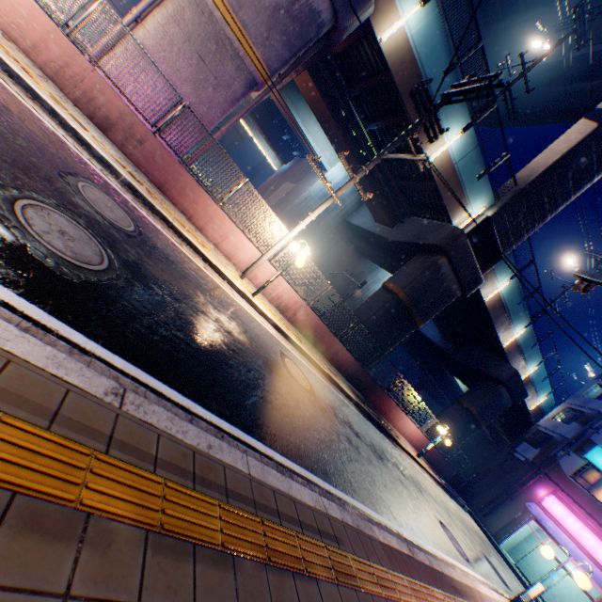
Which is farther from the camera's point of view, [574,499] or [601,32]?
[574,499]

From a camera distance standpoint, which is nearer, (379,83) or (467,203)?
(379,83)

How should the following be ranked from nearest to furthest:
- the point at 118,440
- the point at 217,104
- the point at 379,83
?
1. the point at 118,440
2. the point at 217,104
3. the point at 379,83

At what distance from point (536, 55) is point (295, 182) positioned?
1892cm

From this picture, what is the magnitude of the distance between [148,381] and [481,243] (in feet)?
56.7

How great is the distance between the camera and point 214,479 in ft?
7.89

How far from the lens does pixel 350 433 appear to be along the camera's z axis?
8.48 meters

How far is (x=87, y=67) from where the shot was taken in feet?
24.1

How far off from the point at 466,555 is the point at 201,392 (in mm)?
11659

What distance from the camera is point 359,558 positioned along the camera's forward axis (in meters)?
3.42

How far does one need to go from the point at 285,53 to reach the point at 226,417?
36.9ft

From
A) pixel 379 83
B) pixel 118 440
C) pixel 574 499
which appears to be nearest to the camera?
pixel 118 440

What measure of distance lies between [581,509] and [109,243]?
2938cm

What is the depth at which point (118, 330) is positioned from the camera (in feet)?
10.1

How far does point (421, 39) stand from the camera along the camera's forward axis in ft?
37.5

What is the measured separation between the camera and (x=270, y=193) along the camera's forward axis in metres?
27.2

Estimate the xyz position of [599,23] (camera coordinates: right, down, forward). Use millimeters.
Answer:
(17301, -16102, 17438)

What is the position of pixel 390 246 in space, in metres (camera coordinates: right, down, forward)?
(5.54, -3.33, 18.55)

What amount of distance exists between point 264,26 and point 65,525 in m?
12.4

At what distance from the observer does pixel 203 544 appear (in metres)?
1.91

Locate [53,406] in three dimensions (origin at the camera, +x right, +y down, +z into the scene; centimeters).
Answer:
(-143, 61, 173)

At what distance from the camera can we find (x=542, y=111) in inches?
881

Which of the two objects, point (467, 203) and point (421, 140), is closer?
point (421, 140)
